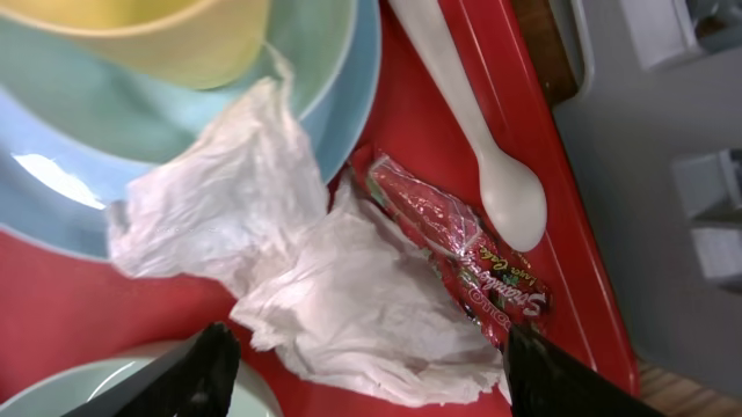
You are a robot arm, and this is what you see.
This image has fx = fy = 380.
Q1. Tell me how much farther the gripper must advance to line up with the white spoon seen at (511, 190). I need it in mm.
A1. 100 mm

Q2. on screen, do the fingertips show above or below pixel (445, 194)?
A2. below

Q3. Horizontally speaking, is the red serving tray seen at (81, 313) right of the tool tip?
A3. no

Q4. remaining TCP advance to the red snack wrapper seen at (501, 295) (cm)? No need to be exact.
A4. 7 cm

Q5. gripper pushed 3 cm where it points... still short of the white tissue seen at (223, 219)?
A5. yes

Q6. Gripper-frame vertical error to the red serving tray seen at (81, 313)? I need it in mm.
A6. down: 40 mm

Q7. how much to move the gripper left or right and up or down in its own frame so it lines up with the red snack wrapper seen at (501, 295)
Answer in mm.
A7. right: 63 mm; down: 44 mm

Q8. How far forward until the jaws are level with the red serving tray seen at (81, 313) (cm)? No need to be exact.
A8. 5 cm

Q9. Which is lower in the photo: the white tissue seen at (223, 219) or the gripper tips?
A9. the gripper tips

